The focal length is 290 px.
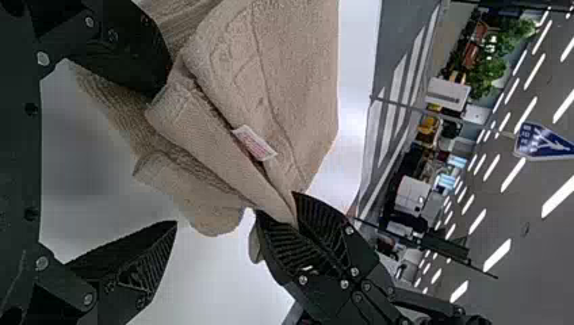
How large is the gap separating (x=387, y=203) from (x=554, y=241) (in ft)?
13.56

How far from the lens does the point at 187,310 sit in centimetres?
30.0

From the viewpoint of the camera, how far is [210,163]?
0.507 ft

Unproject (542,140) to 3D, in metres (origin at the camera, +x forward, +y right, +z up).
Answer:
(2.610, 2.295, 0.190)

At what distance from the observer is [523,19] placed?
8.89 meters

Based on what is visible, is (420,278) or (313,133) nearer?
(313,133)

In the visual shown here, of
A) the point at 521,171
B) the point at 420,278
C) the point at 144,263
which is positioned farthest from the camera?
the point at 420,278

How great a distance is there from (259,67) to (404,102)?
5.71 m

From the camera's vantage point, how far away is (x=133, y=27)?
0.13 m

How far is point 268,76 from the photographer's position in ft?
0.68

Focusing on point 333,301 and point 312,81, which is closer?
point 333,301

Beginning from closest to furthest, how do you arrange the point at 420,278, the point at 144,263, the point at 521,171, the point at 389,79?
the point at 144,263 < the point at 389,79 < the point at 521,171 < the point at 420,278

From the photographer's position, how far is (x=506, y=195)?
19.314 ft

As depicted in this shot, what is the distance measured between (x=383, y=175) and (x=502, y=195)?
2.44 meters

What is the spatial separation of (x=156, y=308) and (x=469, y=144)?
1047.0 centimetres

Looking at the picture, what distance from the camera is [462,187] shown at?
8711 millimetres

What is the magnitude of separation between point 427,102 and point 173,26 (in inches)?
321.40

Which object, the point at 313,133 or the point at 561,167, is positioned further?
the point at 561,167

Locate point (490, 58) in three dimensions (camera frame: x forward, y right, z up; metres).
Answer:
(9.059, 6.356, 3.199)

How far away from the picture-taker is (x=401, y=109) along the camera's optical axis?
17.893 ft

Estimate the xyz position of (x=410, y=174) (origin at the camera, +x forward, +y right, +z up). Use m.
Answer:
(8.461, 3.578, -0.369)

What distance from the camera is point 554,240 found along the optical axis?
393.0 cm

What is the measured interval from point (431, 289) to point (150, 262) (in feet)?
29.95
